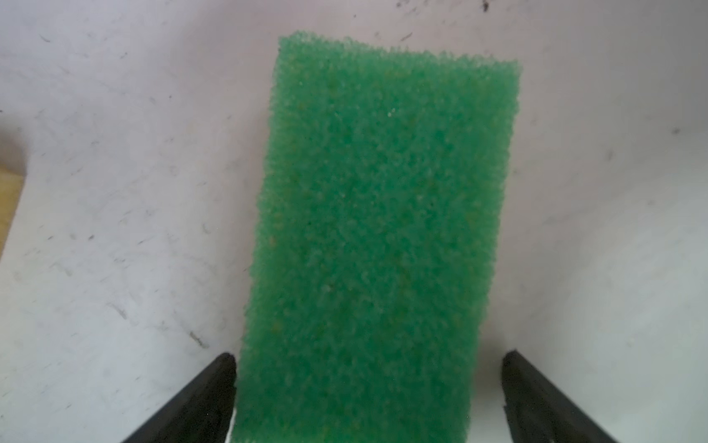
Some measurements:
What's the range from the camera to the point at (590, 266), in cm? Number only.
9.1

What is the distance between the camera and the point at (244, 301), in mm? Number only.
106

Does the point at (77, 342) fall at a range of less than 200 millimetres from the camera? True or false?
True.

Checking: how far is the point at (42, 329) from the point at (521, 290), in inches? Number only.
6.9

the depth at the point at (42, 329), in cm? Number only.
11.4

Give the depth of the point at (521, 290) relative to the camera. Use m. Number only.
0.095

